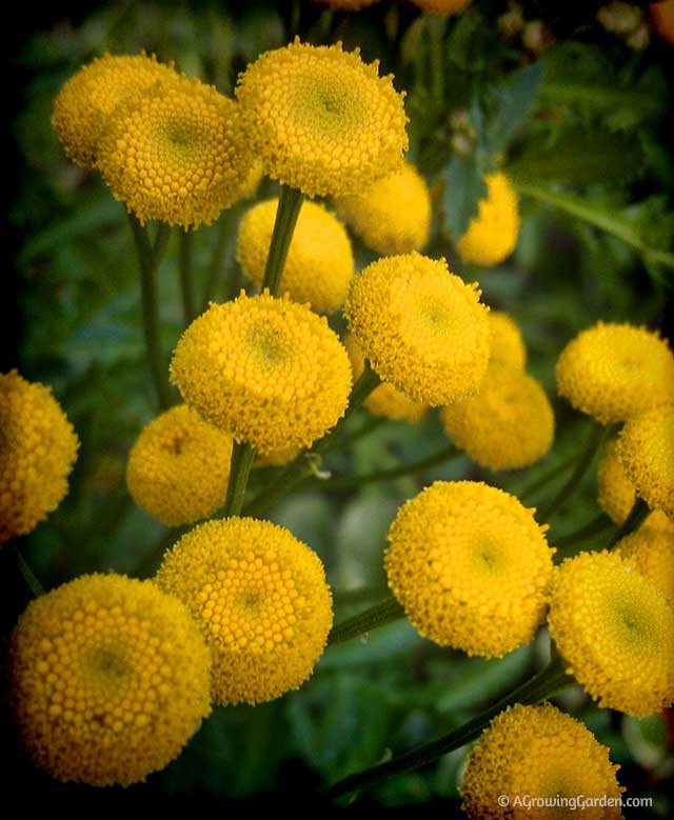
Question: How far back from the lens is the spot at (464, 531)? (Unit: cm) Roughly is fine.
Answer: 7 centimetres

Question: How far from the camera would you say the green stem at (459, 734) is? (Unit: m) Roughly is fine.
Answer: 0.07 metres

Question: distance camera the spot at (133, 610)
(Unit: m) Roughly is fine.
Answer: 0.06 metres

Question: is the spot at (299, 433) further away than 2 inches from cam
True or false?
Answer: true

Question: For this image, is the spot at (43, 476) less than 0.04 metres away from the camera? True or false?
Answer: false

